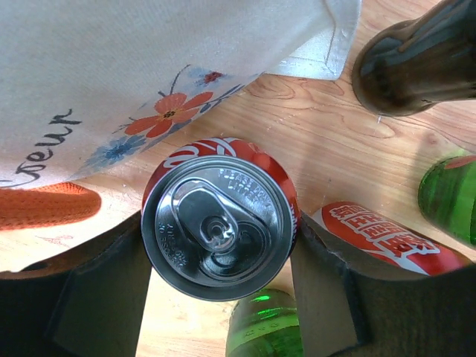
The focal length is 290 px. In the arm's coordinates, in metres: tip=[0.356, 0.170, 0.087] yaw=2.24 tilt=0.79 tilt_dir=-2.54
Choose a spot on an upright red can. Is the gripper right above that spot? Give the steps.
Upright red can: pixel (219, 216)
Spot straight below the gripper: (223, 214)
Gap right in the picture ≈ -0.002 m
Gap up in the picture ≈ 0.008 m
Picture right, in the arm's axes = (cos(yaw), sin(yaw)) = (cos(2.24), sin(2.24)) = (-0.620, 0.784)
Picture up, in the arm's axes = (-sin(yaw), cos(yaw)) = (-0.784, -0.620)
Move = gap right · picture right + gap up · picture up = -0.002 · (-0.620, 0.784) + 0.008 · (-0.784, -0.620) = (-0.005, -0.007) m
Target = tip + move = (0.356, 0.170) + (-0.005, -0.007) = (0.351, 0.163) m
Length of the move = √((-0.005)² + (-0.007)²) = 0.009 m
Lined up (within 0.02 m)? 0.009 < 0.02, so yes
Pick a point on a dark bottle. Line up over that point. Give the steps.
Dark bottle: pixel (416, 59)
Spot straight below the gripper: (223, 214)
Gap right in the picture ≈ 0.102 m
Gap up in the picture ≈ 0.080 m
Picture right, in the arm's axes = (cos(yaw), sin(yaw)) = (cos(2.24), sin(2.24)) = (-0.620, 0.784)
Picture up, in the arm's axes = (-sin(yaw), cos(yaw)) = (-0.784, -0.620)
Move = gap right · picture right + gap up · picture up = 0.102 · (-0.620, 0.784) + 0.080 · (-0.784, -0.620) = (-0.126, 0.030) m
Target = tip + move = (0.356, 0.170) + (-0.126, 0.030) = (0.230, 0.200) m
Length of the move = √((-0.126)² + 0.030²) = 0.130 m
Lined up already (within 0.02 m)? 0.130 ≥ 0.02, so no
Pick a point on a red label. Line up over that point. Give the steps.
Red label: pixel (387, 238)
Spot straight below the gripper: (223, 214)
Gap right in the picture ≈ 0.080 m
Gap up in the picture ≈ -0.010 m
Picture right, in the arm's axes = (cos(yaw), sin(yaw)) = (cos(2.24), sin(2.24)) = (-0.620, 0.784)
Picture up, in the arm's axes = (-sin(yaw), cos(yaw)) = (-0.784, -0.620)
Move = gap right · picture right + gap up · picture up = 0.080 · (-0.620, 0.784) + (-0.010) · (-0.784, -0.620) = (-0.042, 0.069) m
Target = tip + move = (0.356, 0.170) + (-0.042, 0.069) = (0.314, 0.239) m
Length of the move = √((-0.042)² + 0.069²) = 0.081 m
Lined up already (within 0.02 m)? 0.081 ≥ 0.02, so no
